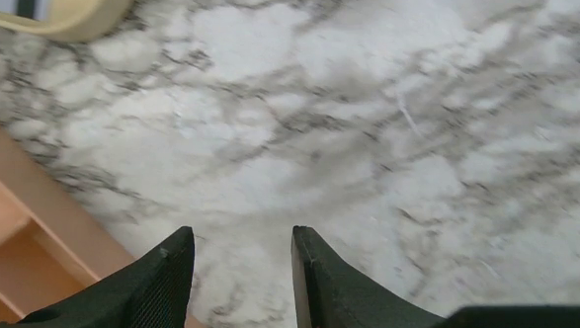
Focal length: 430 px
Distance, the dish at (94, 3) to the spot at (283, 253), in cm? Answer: 16.8
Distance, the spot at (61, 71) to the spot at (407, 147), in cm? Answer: 20.3
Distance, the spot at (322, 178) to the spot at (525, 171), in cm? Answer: 11.8
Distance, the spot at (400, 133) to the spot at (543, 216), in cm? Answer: 10.0
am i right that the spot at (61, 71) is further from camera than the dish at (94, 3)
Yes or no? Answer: Yes
